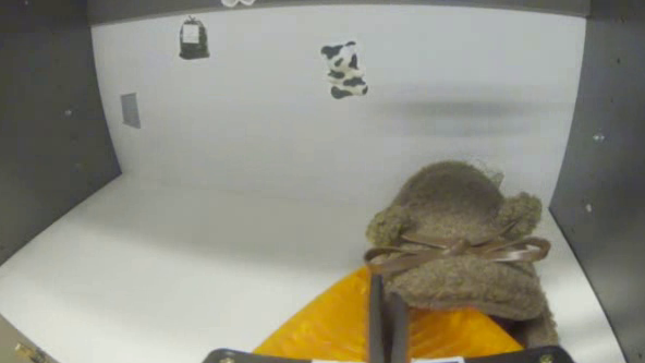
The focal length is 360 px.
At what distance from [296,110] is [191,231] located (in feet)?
0.532

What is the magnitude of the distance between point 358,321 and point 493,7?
256mm

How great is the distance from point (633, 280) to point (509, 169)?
0.554 ft

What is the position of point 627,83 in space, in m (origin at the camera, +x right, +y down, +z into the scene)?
(0.195, -0.063, 0.153)

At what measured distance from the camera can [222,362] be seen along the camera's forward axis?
76mm

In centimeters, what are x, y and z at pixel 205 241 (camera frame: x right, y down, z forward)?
(-10.6, 6.4, 30.1)

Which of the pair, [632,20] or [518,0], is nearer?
[632,20]

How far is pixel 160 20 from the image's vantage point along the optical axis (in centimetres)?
27.9

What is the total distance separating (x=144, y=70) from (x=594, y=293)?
46.4 cm

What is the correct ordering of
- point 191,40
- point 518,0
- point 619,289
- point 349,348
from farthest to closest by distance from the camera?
point 191,40
point 518,0
point 619,289
point 349,348

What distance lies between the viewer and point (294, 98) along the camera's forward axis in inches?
11.60

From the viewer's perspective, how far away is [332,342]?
9.4 centimetres

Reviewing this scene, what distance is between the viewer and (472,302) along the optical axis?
104 mm

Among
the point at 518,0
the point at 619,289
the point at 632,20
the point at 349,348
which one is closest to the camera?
the point at 349,348

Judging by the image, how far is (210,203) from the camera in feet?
1.170

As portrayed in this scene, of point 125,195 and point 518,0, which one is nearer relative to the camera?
point 518,0

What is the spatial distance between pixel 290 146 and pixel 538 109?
0.227m

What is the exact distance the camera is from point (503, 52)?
0.755 ft

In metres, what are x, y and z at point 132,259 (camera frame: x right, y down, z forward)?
(-0.169, 0.085, 0.272)

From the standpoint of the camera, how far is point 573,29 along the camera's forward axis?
20.2cm

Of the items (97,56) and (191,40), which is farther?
(97,56)

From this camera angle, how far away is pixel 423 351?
0.085 m

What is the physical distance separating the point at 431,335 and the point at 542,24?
10.37 inches
